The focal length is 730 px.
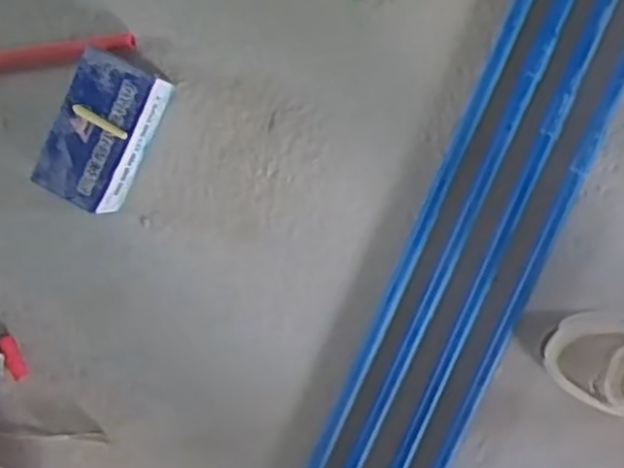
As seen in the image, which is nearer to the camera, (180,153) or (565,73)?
(565,73)

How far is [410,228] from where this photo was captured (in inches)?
35.21

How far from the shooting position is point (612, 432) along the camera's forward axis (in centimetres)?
90.0

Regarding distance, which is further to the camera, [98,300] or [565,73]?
[98,300]

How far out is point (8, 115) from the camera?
0.97 meters

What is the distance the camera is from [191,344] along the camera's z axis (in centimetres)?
93.4

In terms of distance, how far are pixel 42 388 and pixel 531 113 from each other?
0.71 metres

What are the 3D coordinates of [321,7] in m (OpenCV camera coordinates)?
(0.012, -0.278, 0.883)

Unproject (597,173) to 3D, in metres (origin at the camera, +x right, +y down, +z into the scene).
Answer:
(0.331, -0.071, 0.854)

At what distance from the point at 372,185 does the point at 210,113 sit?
0.22 metres

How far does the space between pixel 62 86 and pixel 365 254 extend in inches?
17.58

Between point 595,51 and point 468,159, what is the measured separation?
0.18m

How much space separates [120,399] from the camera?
3.120 ft

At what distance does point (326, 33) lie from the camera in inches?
34.86

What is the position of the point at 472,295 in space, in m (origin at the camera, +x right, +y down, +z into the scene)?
(0.191, 0.073, 0.881)

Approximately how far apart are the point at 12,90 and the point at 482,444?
750 mm

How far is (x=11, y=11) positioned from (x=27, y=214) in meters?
0.28

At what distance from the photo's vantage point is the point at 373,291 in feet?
2.96

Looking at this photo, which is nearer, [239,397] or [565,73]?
[565,73]

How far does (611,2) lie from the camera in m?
0.82

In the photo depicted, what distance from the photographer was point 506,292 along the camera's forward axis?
2.872 ft
